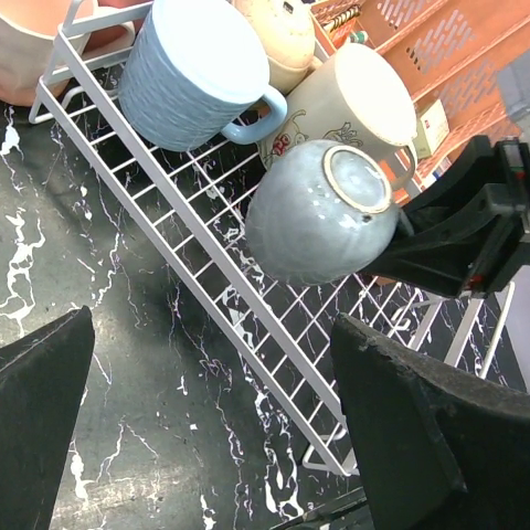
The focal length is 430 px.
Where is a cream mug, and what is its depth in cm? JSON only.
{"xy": [353, 102], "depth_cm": 34.3}
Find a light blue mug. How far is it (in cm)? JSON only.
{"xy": [197, 69], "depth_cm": 29.3}
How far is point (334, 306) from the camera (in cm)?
48.9
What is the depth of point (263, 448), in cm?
38.7
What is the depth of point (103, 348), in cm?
33.7
